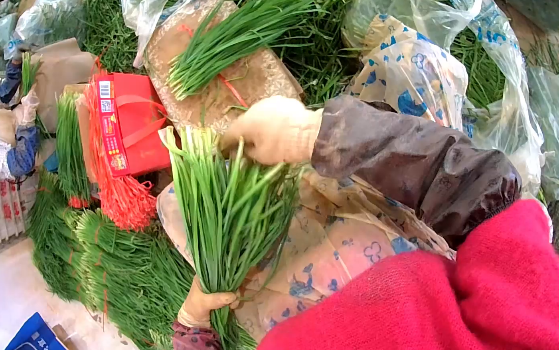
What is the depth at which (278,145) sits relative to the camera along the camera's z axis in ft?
0.883

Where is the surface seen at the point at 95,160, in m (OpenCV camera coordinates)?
(-0.491, -0.049, 0.519)

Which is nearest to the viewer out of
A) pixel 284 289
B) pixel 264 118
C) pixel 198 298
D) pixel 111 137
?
pixel 264 118

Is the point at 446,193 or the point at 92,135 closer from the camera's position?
the point at 446,193

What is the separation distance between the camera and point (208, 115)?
59.3 cm

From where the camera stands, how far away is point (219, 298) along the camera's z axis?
0.340 metres

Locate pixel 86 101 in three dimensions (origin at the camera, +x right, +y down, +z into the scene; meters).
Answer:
(-0.527, -0.218, 0.499)

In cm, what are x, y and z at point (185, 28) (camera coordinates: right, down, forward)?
(-24.7, -40.1, 54.2)

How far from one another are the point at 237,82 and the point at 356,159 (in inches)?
16.63

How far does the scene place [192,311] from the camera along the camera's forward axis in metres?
0.340

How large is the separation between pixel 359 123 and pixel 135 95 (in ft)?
1.940

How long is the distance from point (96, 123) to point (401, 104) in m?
0.690

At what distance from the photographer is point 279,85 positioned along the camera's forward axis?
536mm

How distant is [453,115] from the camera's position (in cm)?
30.3

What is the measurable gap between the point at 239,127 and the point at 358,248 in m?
0.199

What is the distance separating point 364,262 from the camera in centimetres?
25.8

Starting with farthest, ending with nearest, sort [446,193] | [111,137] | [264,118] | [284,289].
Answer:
[111,137] > [284,289] > [264,118] > [446,193]

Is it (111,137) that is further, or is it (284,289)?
(111,137)

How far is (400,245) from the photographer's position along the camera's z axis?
258mm

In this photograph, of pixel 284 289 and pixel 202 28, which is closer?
pixel 284 289

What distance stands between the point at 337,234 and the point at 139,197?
0.471 meters

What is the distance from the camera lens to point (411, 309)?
157mm

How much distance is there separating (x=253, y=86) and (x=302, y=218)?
332 millimetres
